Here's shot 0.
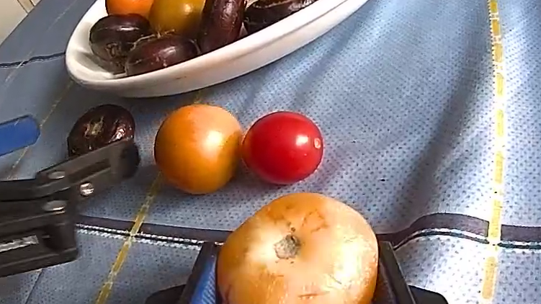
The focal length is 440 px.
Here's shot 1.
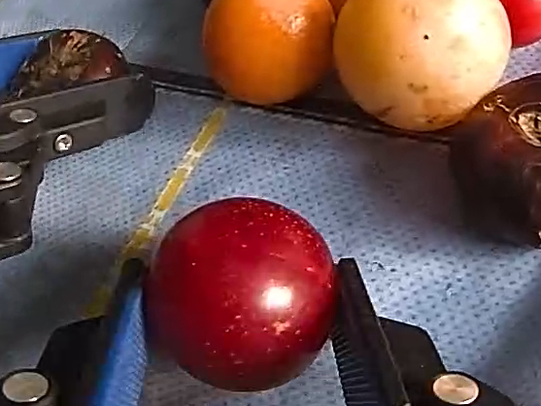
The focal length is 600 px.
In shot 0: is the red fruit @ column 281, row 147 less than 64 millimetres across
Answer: yes
